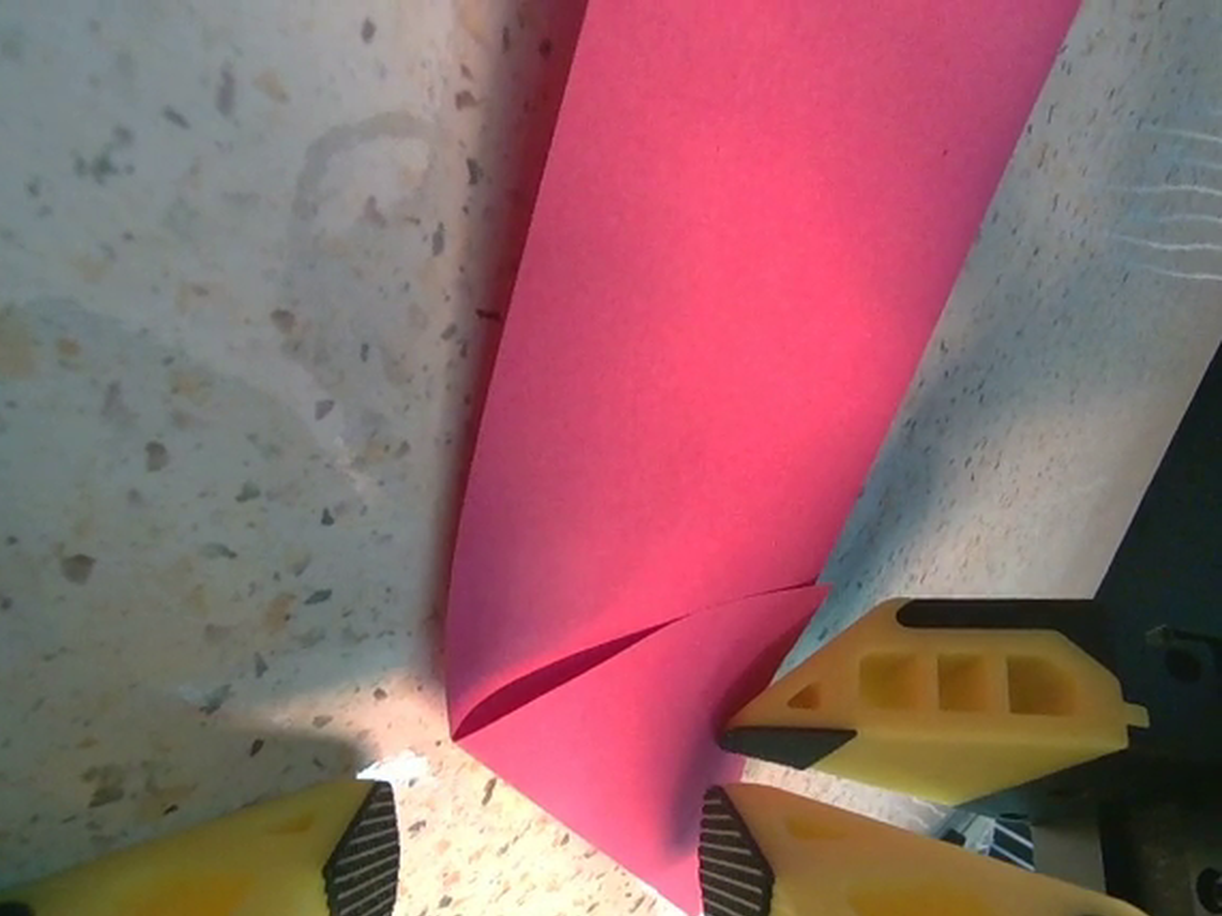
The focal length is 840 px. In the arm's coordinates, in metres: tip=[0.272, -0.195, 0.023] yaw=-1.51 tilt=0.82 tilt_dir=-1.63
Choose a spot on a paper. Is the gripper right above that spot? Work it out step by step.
Paper: pixel (752, 322)
Spot straight below the gripper: (467, 754)
Gap right in the image ≈ 0.051 m
Gap up in the image ≈ 0.041 m
Image right, in the arm's axes = (cos(yaw), sin(yaw)) = (cos(-1.51), sin(-1.51)) = (0.061, -0.998)
Image up, in the arm's axes = (-sin(yaw), cos(yaw)) = (0.998, 0.061)
Move = gap right × image right + gap up × image up = 0.051 × (0.061, -0.998) + 0.041 × (0.998, 0.061) = (0.044, -0.048) m
Target = tip + move = (0.272, -0.195) + (0.044, -0.048) = (0.316, -0.243) m
Distance to move = √(0.044² + (-0.048)²) = 0.065 m
Lined up (within 0.02 m)? 0.065 ≥ 0.02, so no
